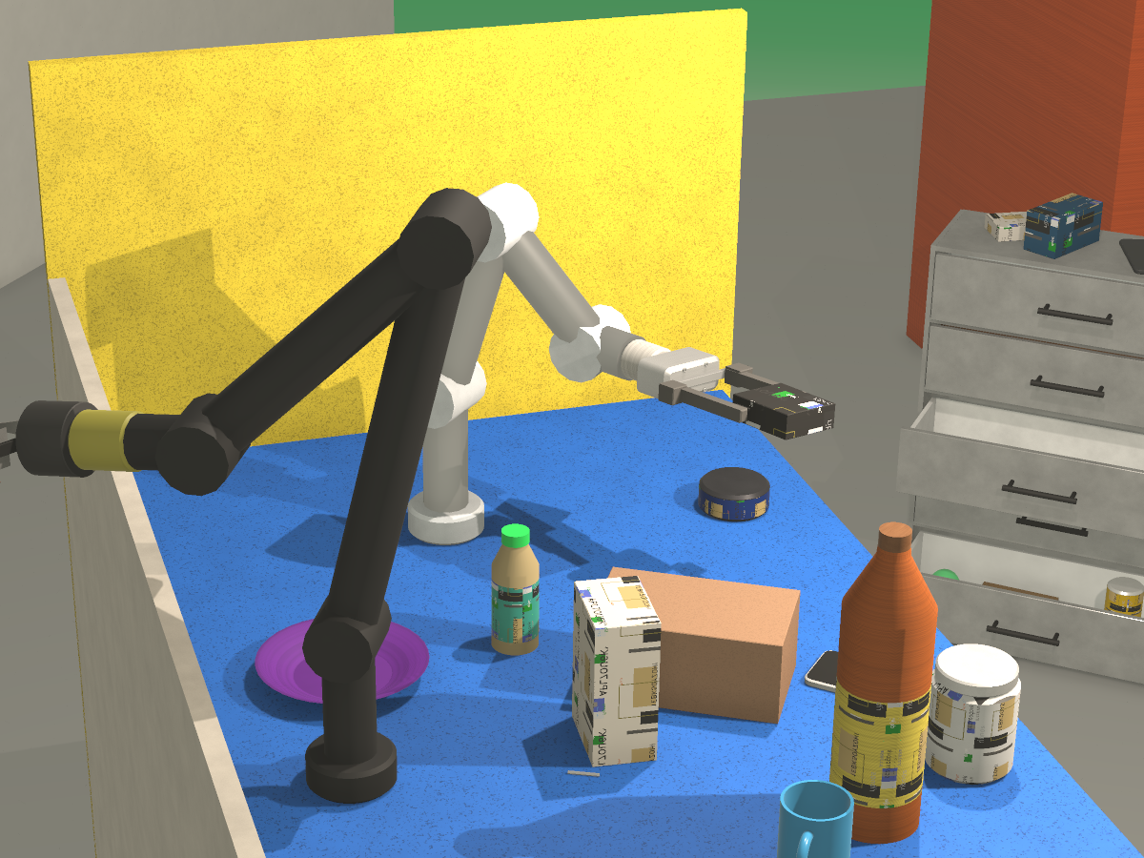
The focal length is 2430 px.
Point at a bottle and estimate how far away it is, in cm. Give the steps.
Position in the image: (515, 594)
Edges: (515, 524), (515, 654)
Apparent span = 654 - 524 = 130 px
Real span ≈ 14.4 cm
Distance from the camera = focal length · real span / apparent span = 2430 · 14.4 / 130 = 269.2 cm
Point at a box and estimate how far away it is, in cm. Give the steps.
Position in the image: (786, 411)
Edges: (736, 393), (829, 428)
Apparent span = √((829 - 736)² + (428 - 393)²) = 99 px
Real span ≈ 10.4 cm
Distance from the camera = focal length · real span / apparent span = 2430 · 10.4 / 99 = 255.3 cm
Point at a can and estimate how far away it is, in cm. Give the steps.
Position in the image: (734, 494)
Edges: (699, 494), (768, 494)
Apparent span = 768 - 699 = 69 px
Real span ≈ 8.2 cm
Distance from the camera = focal length · real span / apparent span = 2430 · 8.2 / 69 = 288.8 cm
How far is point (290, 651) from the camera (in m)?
2.58
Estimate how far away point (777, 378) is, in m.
5.48
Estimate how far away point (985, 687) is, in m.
2.33
